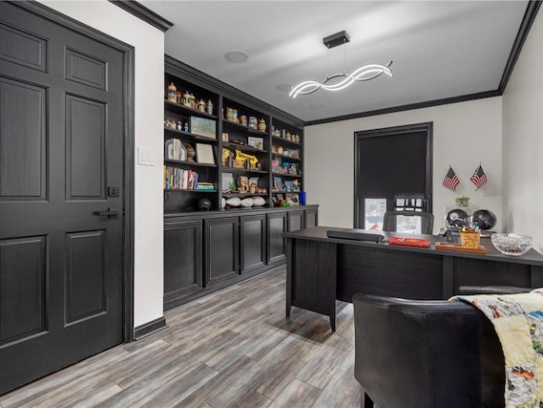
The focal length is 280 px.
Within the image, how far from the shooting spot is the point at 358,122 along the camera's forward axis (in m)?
4.94

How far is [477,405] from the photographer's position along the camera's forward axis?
0.96 m

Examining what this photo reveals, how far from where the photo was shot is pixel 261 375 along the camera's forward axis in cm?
184

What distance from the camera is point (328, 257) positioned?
2389 mm

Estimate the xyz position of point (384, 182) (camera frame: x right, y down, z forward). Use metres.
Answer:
(1.92, -0.36, 4.74)

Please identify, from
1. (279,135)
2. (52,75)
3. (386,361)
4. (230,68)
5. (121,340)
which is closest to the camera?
(386,361)

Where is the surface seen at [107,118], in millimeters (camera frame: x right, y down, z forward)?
(-1227, -641, 2059)

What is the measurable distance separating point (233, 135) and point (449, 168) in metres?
3.28

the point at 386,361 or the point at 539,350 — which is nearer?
the point at 539,350

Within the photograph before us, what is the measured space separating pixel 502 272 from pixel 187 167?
3233 millimetres

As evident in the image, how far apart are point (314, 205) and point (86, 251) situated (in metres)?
3.93

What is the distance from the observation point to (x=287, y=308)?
2.64 metres

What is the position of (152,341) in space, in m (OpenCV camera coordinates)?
(-0.96, 1.11, 2.23)

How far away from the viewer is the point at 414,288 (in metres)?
2.09

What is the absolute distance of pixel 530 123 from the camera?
7.69ft

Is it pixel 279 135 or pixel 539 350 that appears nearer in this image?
pixel 539 350

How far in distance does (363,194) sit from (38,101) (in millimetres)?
4480

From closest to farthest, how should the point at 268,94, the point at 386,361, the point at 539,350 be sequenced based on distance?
the point at 539,350, the point at 386,361, the point at 268,94

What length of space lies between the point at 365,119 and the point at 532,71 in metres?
2.70

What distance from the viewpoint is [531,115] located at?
2309 mm

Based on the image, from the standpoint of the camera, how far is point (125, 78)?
216cm

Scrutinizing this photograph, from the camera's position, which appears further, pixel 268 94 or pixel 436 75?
pixel 268 94

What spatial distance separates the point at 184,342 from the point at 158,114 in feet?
6.33
